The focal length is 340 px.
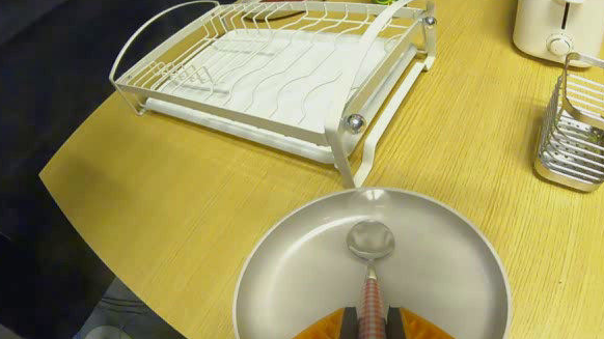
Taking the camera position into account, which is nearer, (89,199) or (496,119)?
(496,119)

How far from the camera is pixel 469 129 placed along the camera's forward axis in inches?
12.14

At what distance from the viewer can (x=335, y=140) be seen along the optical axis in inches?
9.30

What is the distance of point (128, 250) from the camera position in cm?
33.6

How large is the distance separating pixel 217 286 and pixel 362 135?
207 millimetres

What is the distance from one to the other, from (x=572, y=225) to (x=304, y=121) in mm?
287

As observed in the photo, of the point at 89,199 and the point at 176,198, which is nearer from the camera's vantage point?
the point at 176,198

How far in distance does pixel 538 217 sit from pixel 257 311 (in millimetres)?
237

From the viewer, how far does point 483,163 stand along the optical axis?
10.93 inches

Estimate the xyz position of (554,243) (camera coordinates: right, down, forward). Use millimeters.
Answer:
(194, 67, 206)

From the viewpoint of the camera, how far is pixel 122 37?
86.2cm

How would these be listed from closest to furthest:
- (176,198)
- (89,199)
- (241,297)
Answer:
(241,297)
(176,198)
(89,199)

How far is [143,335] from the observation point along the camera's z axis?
1.100 meters

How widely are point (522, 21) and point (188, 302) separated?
52.7 centimetres

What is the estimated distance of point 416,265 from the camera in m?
0.222

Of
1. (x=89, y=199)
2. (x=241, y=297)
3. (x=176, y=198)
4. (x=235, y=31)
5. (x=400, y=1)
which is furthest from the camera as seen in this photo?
(x=235, y=31)

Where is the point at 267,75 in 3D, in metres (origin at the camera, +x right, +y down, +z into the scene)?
(-0.052, -0.148, 0.452)

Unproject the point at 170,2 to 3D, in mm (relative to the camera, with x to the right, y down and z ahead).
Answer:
(-457, -606, 916)

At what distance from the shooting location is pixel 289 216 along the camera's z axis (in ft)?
0.815

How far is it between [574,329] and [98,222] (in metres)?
0.514

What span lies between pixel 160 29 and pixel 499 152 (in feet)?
3.425

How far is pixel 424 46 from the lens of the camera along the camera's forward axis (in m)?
0.381

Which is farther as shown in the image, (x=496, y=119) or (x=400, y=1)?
(x=496, y=119)
